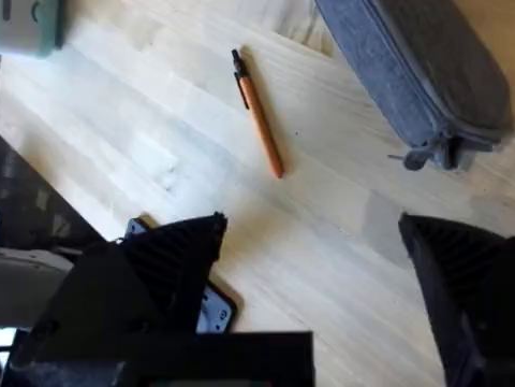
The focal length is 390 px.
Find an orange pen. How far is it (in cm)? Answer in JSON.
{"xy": [247, 90], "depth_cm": 40.9}
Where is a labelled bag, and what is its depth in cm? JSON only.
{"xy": [422, 60], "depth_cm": 24.2}
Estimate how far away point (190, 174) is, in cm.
47.4
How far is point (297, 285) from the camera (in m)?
0.409
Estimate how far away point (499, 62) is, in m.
0.299
